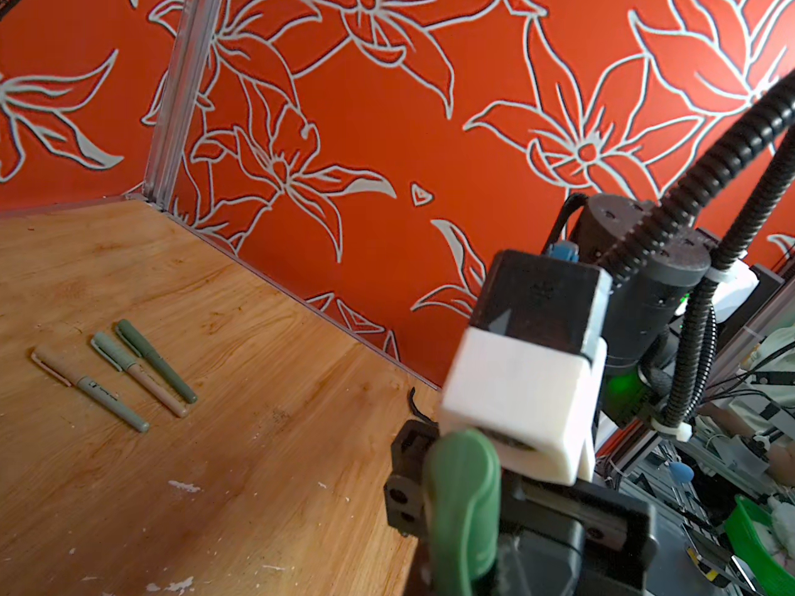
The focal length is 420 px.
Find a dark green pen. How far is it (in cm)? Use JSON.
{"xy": [126, 331], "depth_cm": 50.0}
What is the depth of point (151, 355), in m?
0.49
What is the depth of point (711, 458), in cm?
124.9
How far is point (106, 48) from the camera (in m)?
0.59
